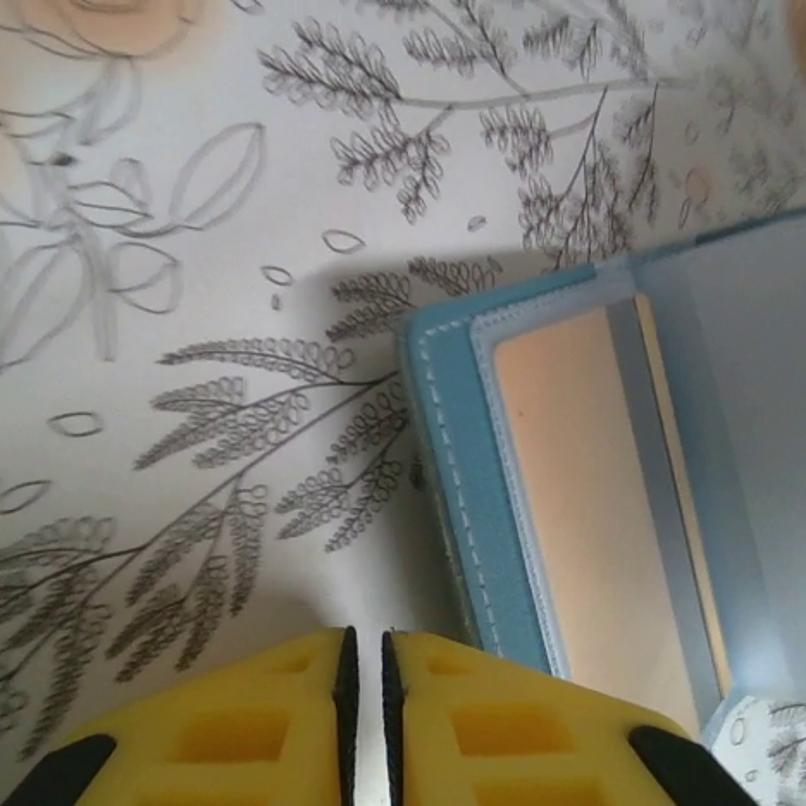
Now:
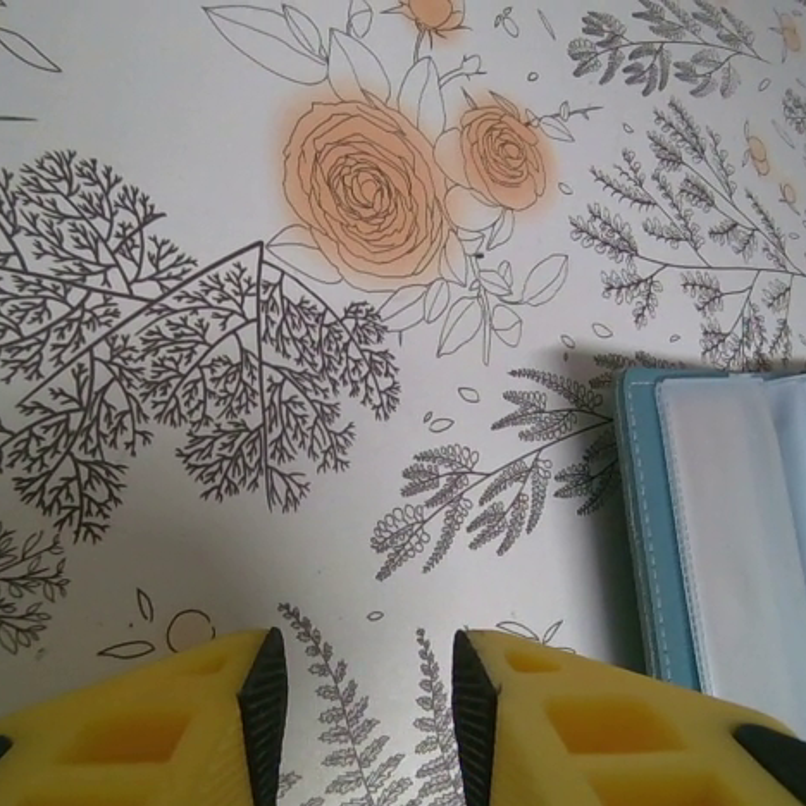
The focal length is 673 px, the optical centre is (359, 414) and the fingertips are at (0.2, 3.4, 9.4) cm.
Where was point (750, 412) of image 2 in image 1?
[619, 319]
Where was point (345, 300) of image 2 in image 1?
out of view
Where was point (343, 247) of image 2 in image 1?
out of view
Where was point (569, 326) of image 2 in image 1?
[277, 248]
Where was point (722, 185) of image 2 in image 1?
out of view
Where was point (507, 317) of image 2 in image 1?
[143, 263]
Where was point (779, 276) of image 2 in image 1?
[636, 91]
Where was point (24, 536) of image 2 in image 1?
out of view
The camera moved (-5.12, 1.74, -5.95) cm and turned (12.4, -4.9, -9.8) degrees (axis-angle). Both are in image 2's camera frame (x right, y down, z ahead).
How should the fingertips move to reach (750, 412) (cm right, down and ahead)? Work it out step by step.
Same point in image 1: (619, 319)
Lens distortion: small
Corrected for the turn = (619, 319) rotated by (-12.4, 4.9, 9.8) degrees = (688, 516)
Disparity in y = 516 - 412 = 104 px
Pixels from centre = 516 - 414 = 102 px
Depth = (focal length * move down - pixels from centre * move ahead) / disparity = (673 * 1.74 - 102 * (-5.95)) / 104 = (1171.02 - (-606.9)) / 104 = 1777.92 / 104 = 17.1 cm
Right of the camera = (x - centre x) * depth / focal length = (750 - 359) * 17.1 / 673 = 9.9 cm
Down from the camera = (y - centre y) * depth / focal length = (412 - 414) * 17.1 / 673 = -0.1 cm
Offset = (right, down, depth) - fingertips = (9.9, -0.1, 17.1) - (0.2, 3.4, 9.4) = (9.7, -3.5, 7.7) cm
Between the fingers? no
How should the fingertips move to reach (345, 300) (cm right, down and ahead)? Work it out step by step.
Same point in image 1: out of view, so can't triangulate
Depth ≈ 12.9 cm
Right of the camera = (x - centre x) * depth / focal length = (345 - 359) * 12.9 / 673 = -0.3 cm
Down from the camera = (y - centre y) * depth / focal length = (300 - 414) * 12.9 / 673 = -2.2 cm
Offset = (right, down, depth) - fingertips = (-0.3, -2.2, 12.9) - (0.2, 3.4, 9.4) = (-0.5, -5.6, 3.5) cm
Between the fingers? no
